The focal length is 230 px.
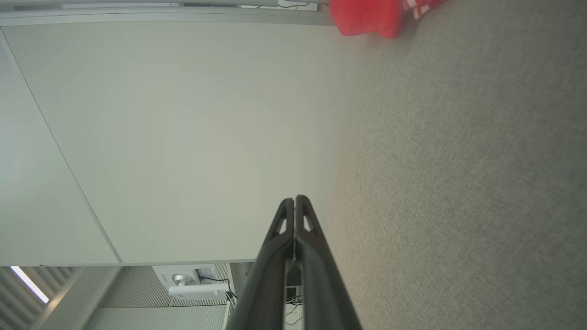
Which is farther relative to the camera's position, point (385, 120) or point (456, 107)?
point (385, 120)

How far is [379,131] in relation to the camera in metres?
0.28

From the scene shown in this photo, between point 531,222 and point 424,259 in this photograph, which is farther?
point 424,259

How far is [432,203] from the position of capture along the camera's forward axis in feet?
0.60

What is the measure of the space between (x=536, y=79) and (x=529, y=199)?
6.3cm

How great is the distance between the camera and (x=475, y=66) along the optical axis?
0.15 meters

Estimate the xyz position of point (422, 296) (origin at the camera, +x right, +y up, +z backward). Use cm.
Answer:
(11.7, -10.3, -20.3)

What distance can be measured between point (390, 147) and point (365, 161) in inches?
2.78

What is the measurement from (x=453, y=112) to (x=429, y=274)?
0.433 feet

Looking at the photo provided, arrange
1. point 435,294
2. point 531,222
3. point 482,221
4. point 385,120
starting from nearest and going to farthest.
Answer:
1. point 531,222
2. point 482,221
3. point 435,294
4. point 385,120

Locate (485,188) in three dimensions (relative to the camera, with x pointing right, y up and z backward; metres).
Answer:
(0.117, -0.003, -0.136)

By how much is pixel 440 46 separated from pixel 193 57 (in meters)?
0.57

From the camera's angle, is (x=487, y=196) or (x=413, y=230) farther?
(x=413, y=230)

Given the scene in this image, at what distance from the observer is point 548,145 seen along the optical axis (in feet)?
0.34

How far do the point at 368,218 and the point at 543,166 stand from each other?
0.692 ft

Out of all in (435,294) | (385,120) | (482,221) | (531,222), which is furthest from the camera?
(385,120)

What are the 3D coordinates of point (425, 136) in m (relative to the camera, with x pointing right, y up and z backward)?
(0.112, 0.039, -0.192)

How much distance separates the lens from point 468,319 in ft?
0.51

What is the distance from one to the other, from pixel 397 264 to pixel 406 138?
0.431 feet

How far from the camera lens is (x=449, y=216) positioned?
0.17 metres

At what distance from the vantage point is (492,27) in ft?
0.44

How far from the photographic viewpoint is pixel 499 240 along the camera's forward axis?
130mm

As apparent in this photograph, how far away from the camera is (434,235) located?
7.12 inches
